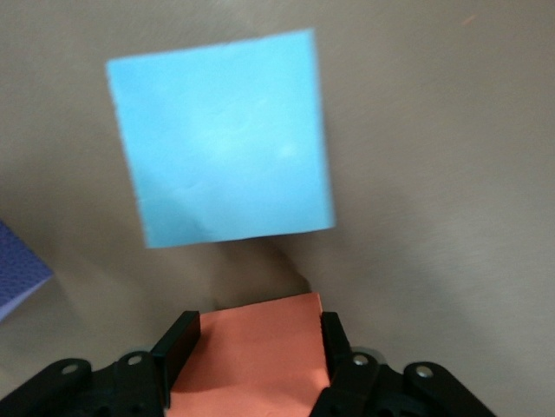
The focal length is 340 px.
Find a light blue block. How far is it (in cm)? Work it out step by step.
Pixel: (225, 143)
Endpoints: (209, 47), (237, 239)
Size in pixels = √((237 − 209)² + (239 − 47)²) = 194 px
Real size ≈ 5.8 cm
Depth = focal length × real size ÷ size in pixels = 340 × 5.8 ÷ 194 = 10.2 cm
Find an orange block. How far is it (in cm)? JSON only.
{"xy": [251, 361], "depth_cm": 13.0}
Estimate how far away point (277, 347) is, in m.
0.14
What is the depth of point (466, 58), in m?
0.15
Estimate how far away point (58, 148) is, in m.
0.16
